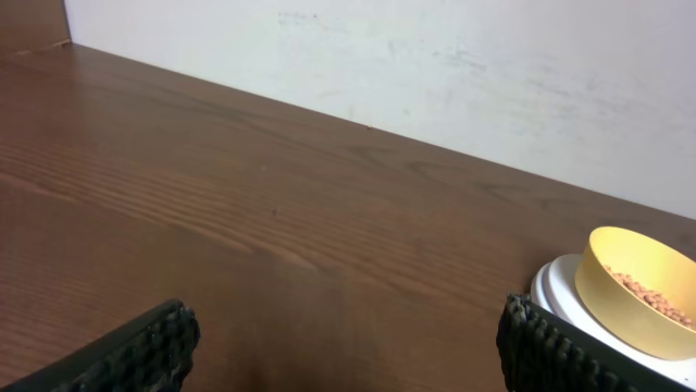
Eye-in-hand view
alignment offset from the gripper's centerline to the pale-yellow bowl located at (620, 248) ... Right by 26.0 centimeters, down by 12.1 centimeters
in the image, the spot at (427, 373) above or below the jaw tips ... Below
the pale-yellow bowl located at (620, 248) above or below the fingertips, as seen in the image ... Above
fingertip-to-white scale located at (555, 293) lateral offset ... Right by 18.3 centimeters
